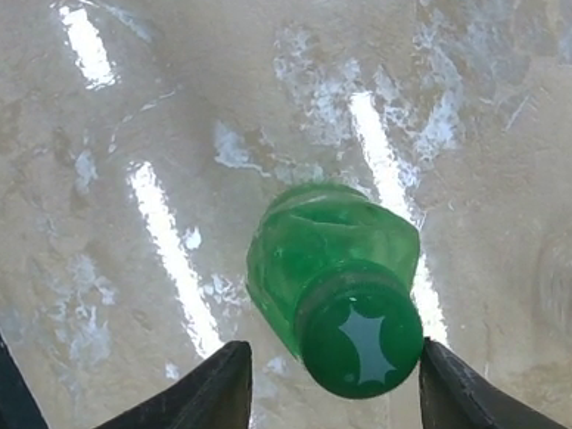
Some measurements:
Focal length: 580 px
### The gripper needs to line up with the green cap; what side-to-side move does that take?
Right by 0.6 cm

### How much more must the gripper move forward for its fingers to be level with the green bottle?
Roughly 2.2 cm

